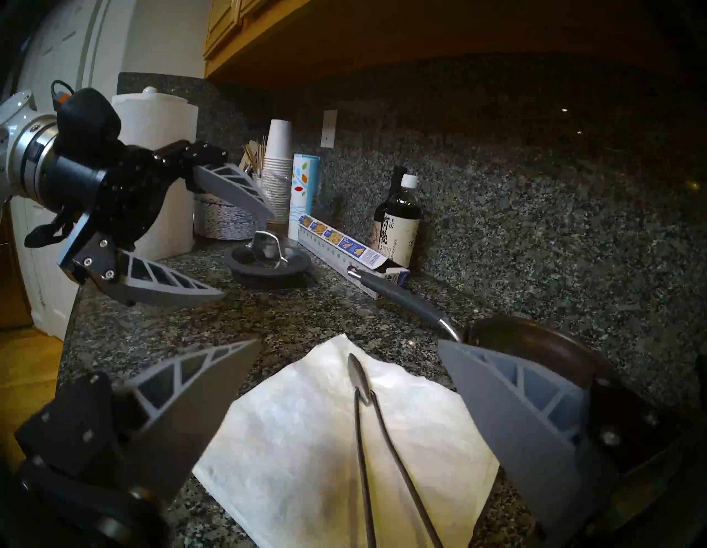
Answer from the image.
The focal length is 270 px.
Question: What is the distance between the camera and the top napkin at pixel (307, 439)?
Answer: 6.5 in

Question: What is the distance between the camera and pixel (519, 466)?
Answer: 2.3 in

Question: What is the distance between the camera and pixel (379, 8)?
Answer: 13.5 in

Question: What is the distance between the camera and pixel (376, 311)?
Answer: 16.8 in

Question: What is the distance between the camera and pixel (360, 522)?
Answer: 4.7 in

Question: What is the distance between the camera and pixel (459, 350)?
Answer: 3.6 in

